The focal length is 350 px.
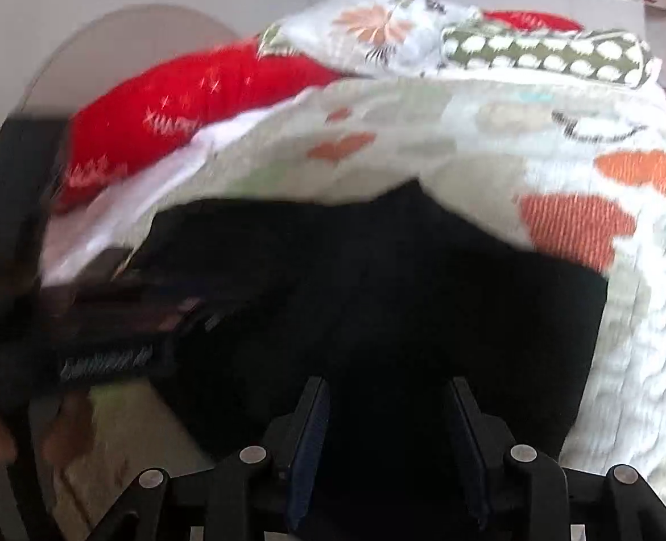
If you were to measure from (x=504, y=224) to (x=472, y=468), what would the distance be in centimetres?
20.5

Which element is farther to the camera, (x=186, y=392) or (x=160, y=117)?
(x=160, y=117)

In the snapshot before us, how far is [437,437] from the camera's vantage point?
136 mm

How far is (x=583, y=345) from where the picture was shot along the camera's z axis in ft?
0.444

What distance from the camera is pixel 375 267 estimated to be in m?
0.212

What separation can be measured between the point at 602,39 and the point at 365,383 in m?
0.672

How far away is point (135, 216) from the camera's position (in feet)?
1.752

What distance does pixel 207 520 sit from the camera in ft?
0.174

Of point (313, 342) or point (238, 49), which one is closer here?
point (313, 342)

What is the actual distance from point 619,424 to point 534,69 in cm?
63.6

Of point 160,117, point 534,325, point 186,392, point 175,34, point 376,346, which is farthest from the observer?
point 175,34

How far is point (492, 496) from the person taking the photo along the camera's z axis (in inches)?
2.31

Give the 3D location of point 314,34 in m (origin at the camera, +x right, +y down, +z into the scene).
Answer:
(-0.059, -0.535, 0.667)

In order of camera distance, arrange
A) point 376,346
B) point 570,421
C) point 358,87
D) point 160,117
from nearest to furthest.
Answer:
1. point 570,421
2. point 376,346
3. point 358,87
4. point 160,117

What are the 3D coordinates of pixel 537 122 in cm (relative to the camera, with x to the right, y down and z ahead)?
(23.8, -18.6, 34.4)

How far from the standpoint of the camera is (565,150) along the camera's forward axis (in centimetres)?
28.1

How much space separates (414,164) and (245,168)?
10.47 inches

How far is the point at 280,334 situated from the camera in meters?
0.202

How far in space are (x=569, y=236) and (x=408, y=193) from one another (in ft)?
0.394

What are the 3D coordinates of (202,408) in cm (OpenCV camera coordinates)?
(-8.1, 8.1, 19.1)

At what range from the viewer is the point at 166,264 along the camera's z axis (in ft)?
0.997

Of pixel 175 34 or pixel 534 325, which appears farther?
pixel 175 34

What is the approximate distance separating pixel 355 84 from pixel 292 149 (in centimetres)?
29.6
